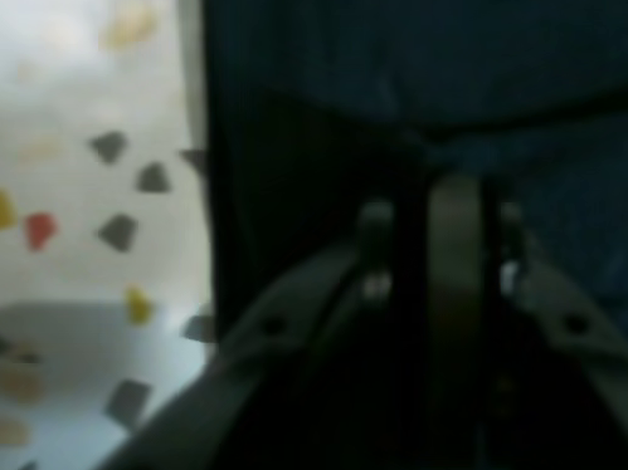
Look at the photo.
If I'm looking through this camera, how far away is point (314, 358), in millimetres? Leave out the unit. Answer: 84
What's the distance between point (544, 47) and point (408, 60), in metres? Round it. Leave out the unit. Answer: 0.03
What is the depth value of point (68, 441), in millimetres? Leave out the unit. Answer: 164
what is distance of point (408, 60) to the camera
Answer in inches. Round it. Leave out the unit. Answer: 5
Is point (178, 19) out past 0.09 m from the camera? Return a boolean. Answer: True
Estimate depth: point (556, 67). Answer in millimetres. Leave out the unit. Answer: 138
